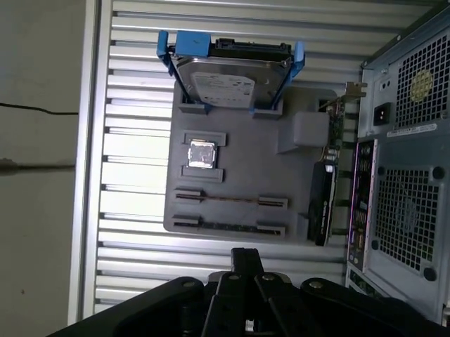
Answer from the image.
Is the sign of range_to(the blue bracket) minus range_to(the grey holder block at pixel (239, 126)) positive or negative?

Negative.

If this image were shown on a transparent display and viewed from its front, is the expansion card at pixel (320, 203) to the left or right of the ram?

Right.

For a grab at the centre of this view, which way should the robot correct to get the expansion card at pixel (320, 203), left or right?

Right.

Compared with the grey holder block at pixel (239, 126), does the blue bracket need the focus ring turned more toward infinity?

No.

